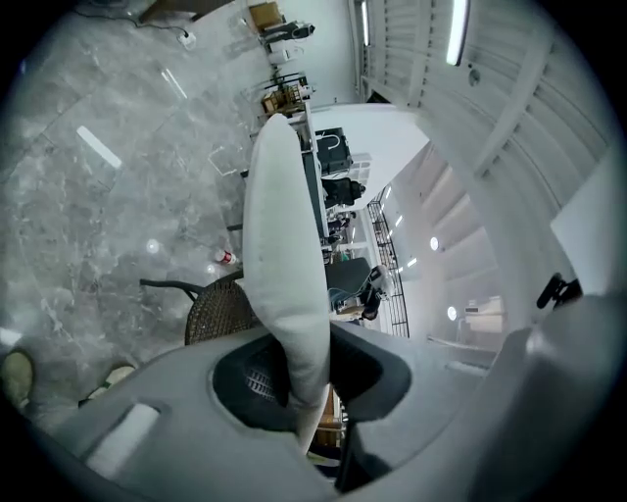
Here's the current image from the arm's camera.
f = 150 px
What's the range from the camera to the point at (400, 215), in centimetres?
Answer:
The depth is 613.0 centimetres.
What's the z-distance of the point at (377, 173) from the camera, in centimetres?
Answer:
Somewhere near 405.8 centimetres.
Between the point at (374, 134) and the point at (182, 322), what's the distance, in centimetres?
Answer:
Roughly 406.8 centimetres in a straight line.
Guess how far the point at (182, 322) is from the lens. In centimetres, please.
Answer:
I'd estimate 61.1 centimetres.
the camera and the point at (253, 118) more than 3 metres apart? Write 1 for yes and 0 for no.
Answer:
0
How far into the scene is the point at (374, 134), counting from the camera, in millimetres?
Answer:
2589 millimetres from the camera.
